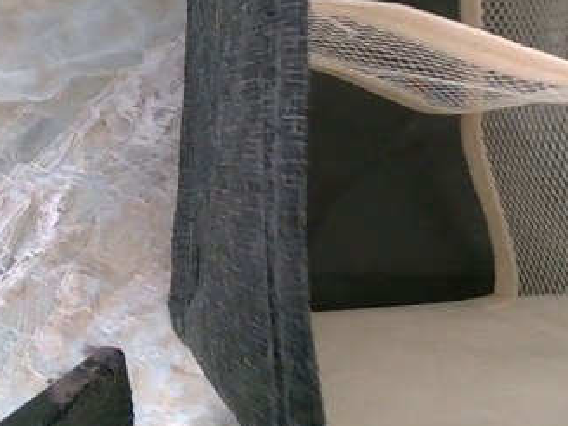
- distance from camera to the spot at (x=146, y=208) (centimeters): 17.8
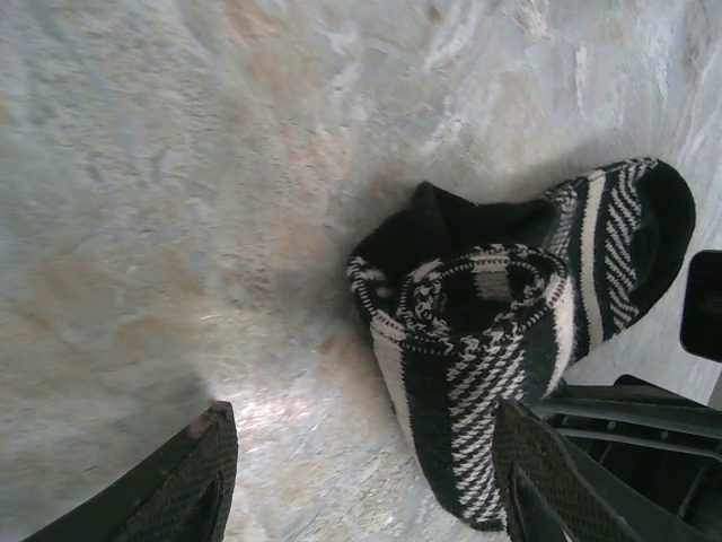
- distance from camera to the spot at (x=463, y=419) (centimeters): 11.0
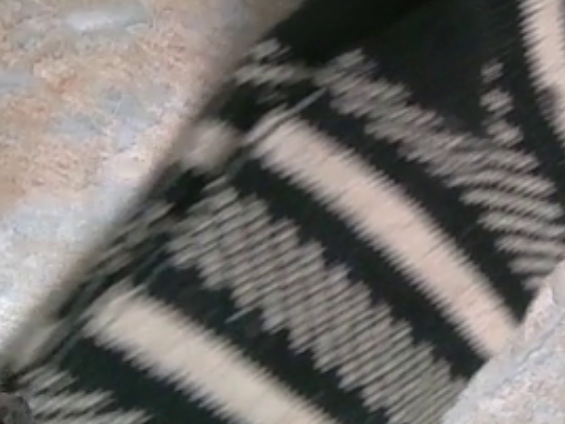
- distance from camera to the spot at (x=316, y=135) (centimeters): 15.2
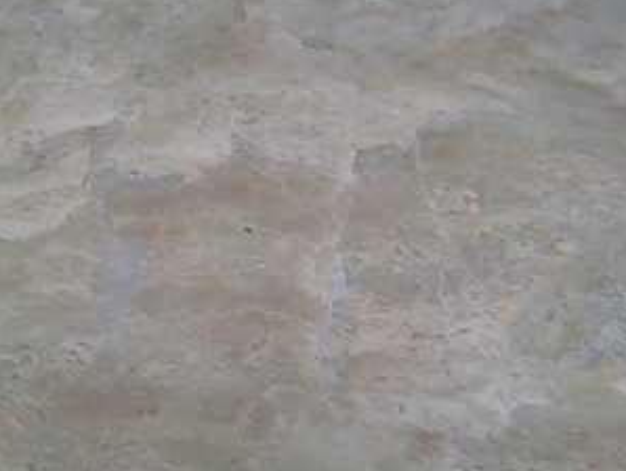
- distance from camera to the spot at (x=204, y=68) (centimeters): 26.3
